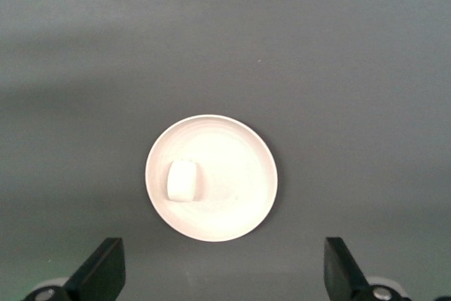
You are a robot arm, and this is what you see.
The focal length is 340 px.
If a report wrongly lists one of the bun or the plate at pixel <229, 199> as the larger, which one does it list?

the bun

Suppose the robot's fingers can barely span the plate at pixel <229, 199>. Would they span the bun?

yes

